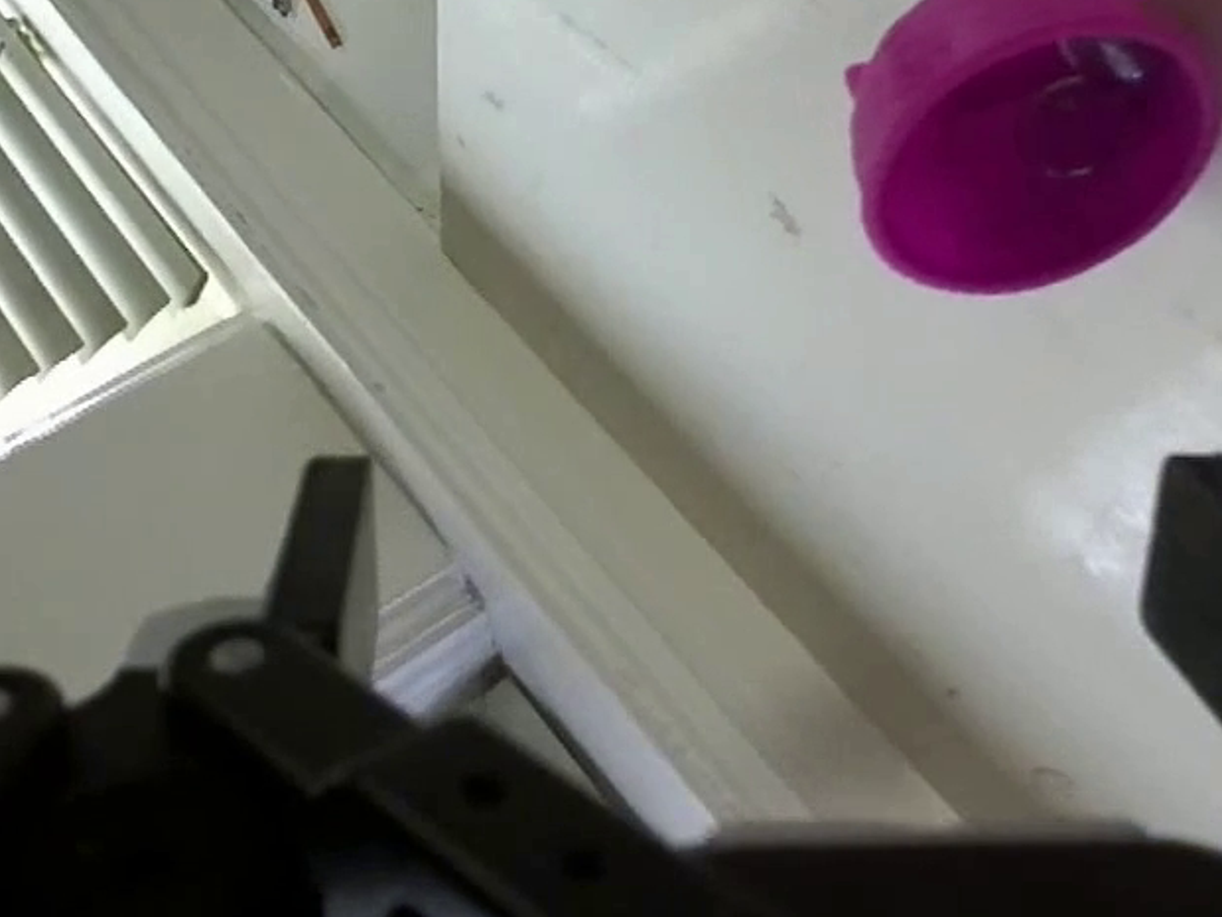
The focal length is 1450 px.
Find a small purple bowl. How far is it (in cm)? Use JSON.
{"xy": [998, 160], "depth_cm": 26.1}
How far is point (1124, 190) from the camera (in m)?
0.249
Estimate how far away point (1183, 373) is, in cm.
28.2
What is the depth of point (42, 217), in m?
0.599
